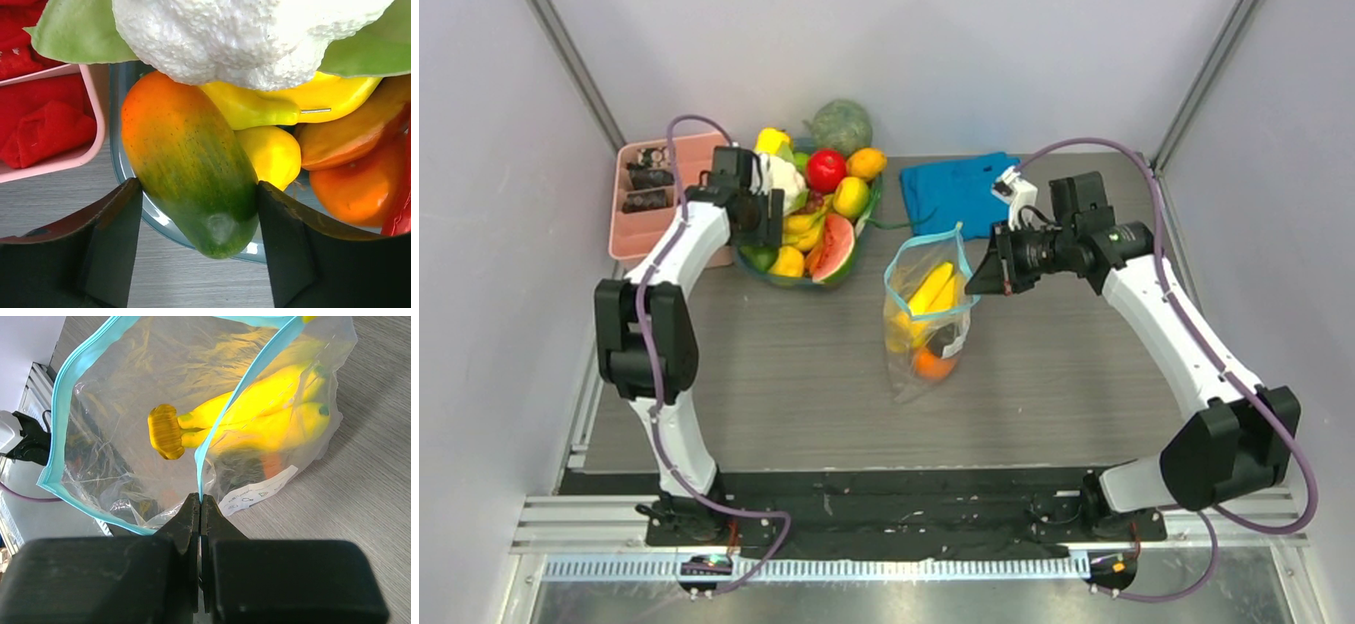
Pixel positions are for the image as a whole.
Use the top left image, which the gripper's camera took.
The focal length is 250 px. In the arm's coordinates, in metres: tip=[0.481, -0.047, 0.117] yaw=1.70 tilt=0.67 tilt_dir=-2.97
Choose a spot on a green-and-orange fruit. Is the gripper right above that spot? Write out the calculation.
Green-and-orange fruit: pixel (186, 167)
Spot straight below the gripper: (200, 186)
Gap right in the picture ≈ -0.005 m
Gap up in the picture ≈ 0.020 m
Picture right, in the arm's axes = (cos(yaw), sin(yaw)) = (cos(1.70), sin(1.70)) = (-0.129, 0.992)
Picture up, in the arm's axes = (-sin(yaw), cos(yaw)) = (-0.992, -0.129)
Move = gap right × picture right + gap up × picture up = -0.005 × (-0.129, 0.992) + 0.020 × (-0.992, -0.129) = (-0.019, -0.008) m
New position = tip + move = (0.481, -0.047) + (-0.019, -0.008) = (0.462, -0.055) m
Distance to move = √((-0.019)² + (-0.008)²) = 0.021 m
Lined up (within 0.02 m)? 0.021 ≥ 0.02, so no
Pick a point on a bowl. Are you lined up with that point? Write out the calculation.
Bowl: pixel (117, 147)
Spot straight below the gripper: (200, 186)
Gap right in the picture ≈ -0.054 m
Gap up in the picture ≈ 0.020 m
Picture right, in the arm's axes = (cos(yaw), sin(yaw)) = (cos(1.70), sin(1.70)) = (-0.129, 0.992)
Picture up, in the arm's axes = (-sin(yaw), cos(yaw)) = (-0.992, -0.129)
Move = gap right × picture right + gap up × picture up = -0.054 × (-0.129, 0.992) + 0.020 × (-0.992, -0.129) = (-0.013, -0.056) m
New position = tip + move = (0.481, -0.047) + (-0.013, -0.056) = (0.468, -0.103) m
Distance to move = √((-0.013)² + (-0.056)²) = 0.057 m
Lined up (within 0.02 m)? 0.057 ≥ 0.02, so no
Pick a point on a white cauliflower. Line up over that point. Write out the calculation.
White cauliflower: pixel (257, 38)
Spot straight below the gripper: (200, 186)
Gap right in the picture ≈ 0.020 m
Gap up in the picture ≈ 0.069 m
Picture right, in the arm's axes = (cos(yaw), sin(yaw)) = (cos(1.70), sin(1.70)) = (-0.129, 0.992)
Picture up, in the arm's axes = (-sin(yaw), cos(yaw)) = (-0.992, -0.129)
Move = gap right × picture right + gap up × picture up = 0.020 × (-0.129, 0.992) + 0.069 × (-0.992, -0.129) = (-0.071, 0.011) m
New position = tip + move = (0.481, -0.047) + (-0.071, 0.011) = (0.410, -0.036) m
Distance to move = √((-0.071)² + 0.011²) = 0.072 m
Lined up to begin with (within 0.02 m)? 0.072 ≥ 0.02, so no
